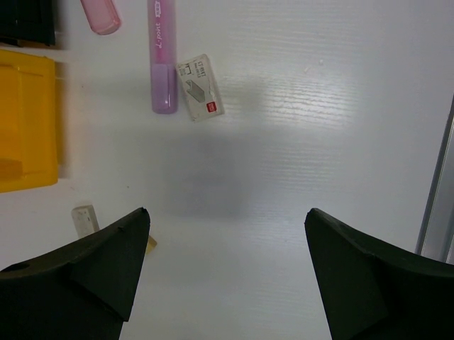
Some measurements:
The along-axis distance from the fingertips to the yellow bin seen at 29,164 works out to 9.4 centimeters.
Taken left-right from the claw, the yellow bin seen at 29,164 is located 18.4 centimeters left.
